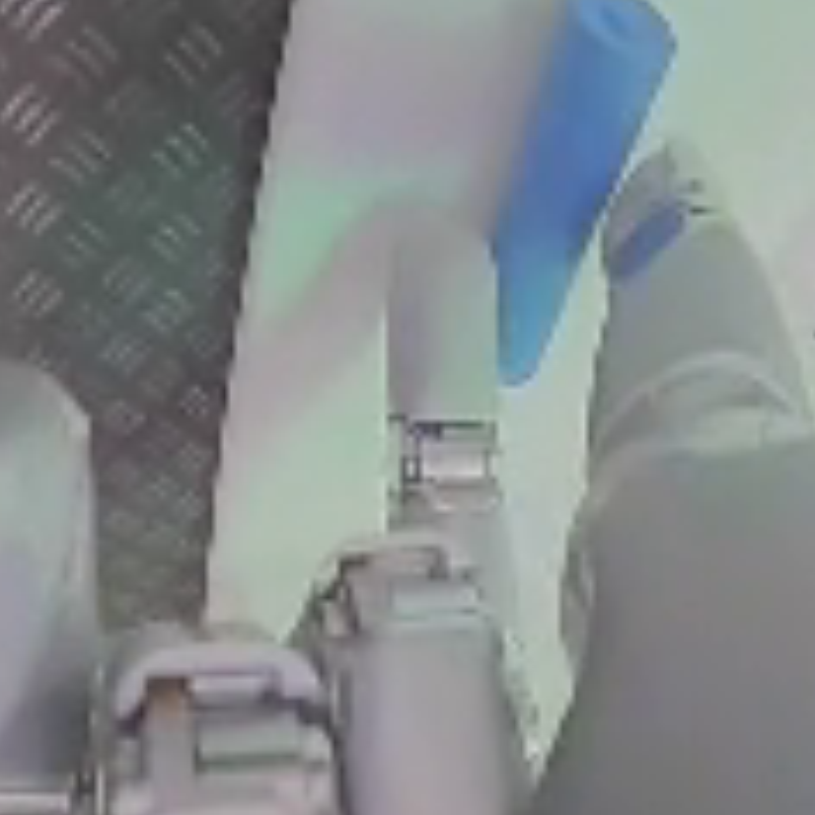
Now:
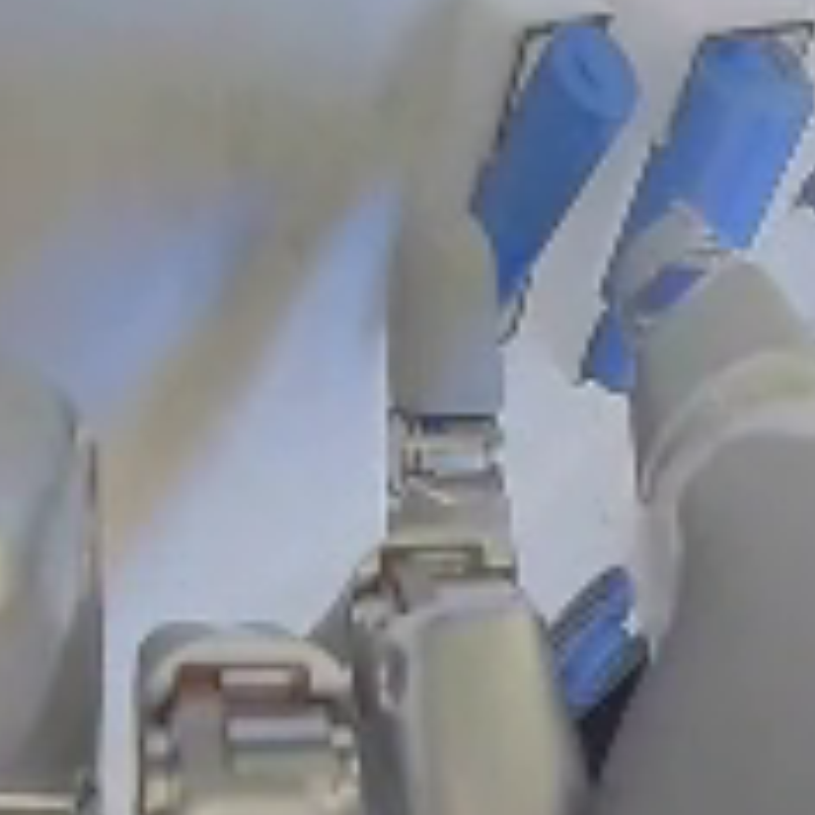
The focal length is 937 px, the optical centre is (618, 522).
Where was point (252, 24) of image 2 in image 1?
out of view
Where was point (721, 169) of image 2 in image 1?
out of view
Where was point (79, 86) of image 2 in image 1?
out of view
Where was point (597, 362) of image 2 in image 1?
out of view
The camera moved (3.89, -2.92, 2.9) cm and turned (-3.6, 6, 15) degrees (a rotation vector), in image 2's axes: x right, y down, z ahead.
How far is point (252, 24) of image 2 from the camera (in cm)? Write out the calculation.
In image 1: out of view, so can't triangulate
Estimated depth ~ 10.3 cm
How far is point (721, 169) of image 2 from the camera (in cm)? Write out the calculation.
In image 1: out of view, so can't triangulate
Estimated depth ~ 15.6 cm
